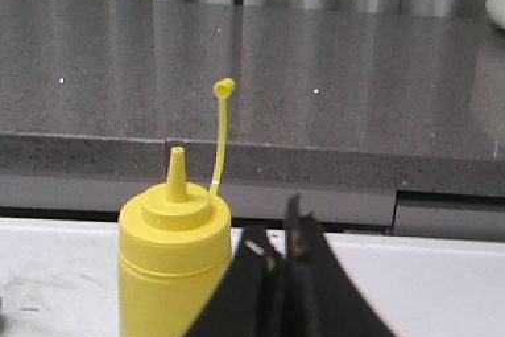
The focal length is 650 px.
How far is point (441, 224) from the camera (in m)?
0.654
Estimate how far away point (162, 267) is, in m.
0.337
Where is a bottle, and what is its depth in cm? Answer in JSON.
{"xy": [173, 225], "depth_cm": 34.2}
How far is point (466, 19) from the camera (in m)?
1.150
